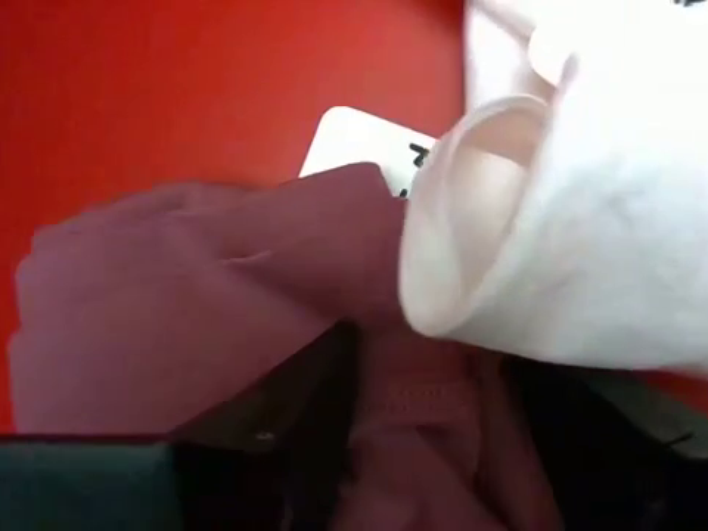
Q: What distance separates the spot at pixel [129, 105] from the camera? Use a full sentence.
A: From the look of it, the spot at pixel [129, 105] is 137 mm from the camera.
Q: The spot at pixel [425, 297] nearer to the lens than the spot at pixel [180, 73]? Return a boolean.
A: true
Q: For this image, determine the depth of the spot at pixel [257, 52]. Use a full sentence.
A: The distance from the camera to the spot at pixel [257, 52] is 129 mm.
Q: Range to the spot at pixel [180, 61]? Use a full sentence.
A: From the lens, the spot at pixel [180, 61] is about 134 mm away.
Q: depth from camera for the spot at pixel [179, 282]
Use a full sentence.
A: The estimated depth of the spot at pixel [179, 282] from the camera is 116 mm.
